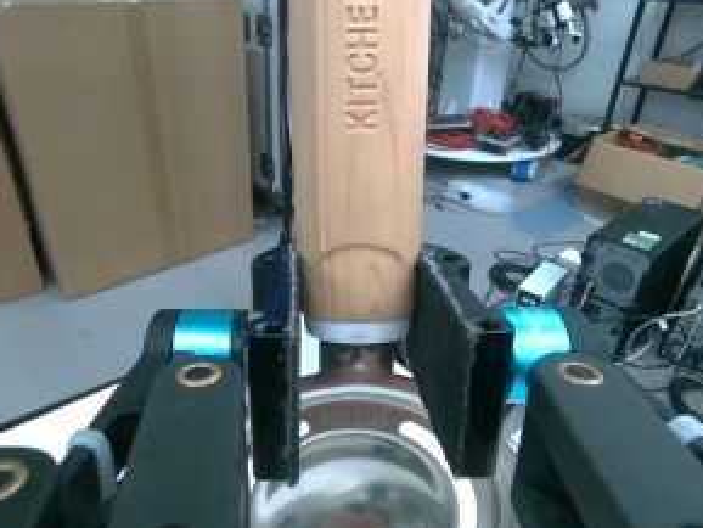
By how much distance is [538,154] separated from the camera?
107.38 inches

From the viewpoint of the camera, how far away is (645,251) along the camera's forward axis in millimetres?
1395

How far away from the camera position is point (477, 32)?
2.509m

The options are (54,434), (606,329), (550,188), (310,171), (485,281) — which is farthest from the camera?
(550,188)

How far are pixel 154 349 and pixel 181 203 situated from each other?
5.938 ft

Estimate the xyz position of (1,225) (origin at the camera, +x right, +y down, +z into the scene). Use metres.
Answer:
(-1.058, -0.118, 1.499)

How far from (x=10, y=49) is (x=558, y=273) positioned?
163.6 centimetres

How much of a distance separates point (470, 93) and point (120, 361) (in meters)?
2.163

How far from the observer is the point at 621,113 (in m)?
2.924

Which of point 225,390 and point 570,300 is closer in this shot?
point 225,390

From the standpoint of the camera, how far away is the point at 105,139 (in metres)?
1.518

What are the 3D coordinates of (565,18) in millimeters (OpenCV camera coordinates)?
(966, -1119, 2509)

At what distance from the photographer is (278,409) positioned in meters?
0.077

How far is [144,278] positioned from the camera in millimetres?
1786

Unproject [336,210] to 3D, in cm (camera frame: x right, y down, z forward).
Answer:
(-0.3, -1.0, 9.7)

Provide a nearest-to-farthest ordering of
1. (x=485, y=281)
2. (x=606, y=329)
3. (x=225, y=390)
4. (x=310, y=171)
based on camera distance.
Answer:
1. (x=225, y=390)
2. (x=310, y=171)
3. (x=606, y=329)
4. (x=485, y=281)

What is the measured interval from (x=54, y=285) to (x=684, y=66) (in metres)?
2.812

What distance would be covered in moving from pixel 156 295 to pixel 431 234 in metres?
1.117

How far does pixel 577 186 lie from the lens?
2.719 metres

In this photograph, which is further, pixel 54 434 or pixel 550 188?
pixel 550 188

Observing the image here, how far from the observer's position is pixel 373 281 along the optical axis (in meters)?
0.103

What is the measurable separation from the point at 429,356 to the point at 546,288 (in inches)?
62.44

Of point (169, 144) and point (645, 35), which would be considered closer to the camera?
point (169, 144)
